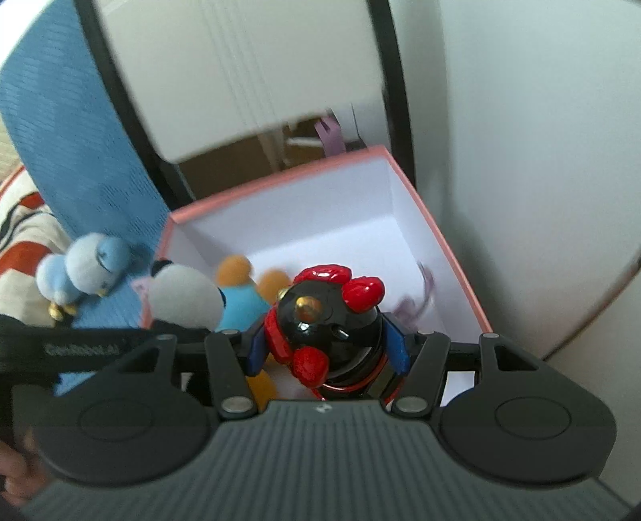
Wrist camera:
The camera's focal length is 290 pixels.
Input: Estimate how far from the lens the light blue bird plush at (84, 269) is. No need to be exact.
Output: 41 cm
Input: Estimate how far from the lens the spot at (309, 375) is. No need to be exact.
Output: 10 cm
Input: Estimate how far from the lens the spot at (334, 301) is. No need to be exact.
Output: 12 cm
